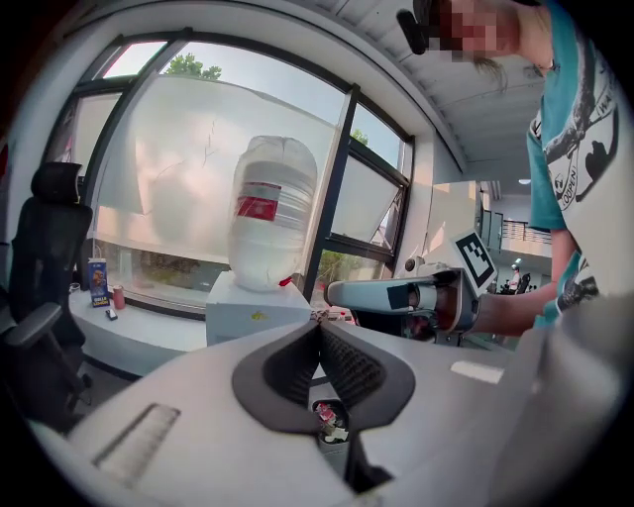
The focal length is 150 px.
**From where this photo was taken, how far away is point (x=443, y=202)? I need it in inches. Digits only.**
41.4

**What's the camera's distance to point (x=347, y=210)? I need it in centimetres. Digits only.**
119.8

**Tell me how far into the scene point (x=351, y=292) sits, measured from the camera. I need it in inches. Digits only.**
5.0

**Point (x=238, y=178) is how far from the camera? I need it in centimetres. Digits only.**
36.9

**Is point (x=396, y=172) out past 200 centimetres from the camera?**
no

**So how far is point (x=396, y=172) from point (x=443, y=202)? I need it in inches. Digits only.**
20.4

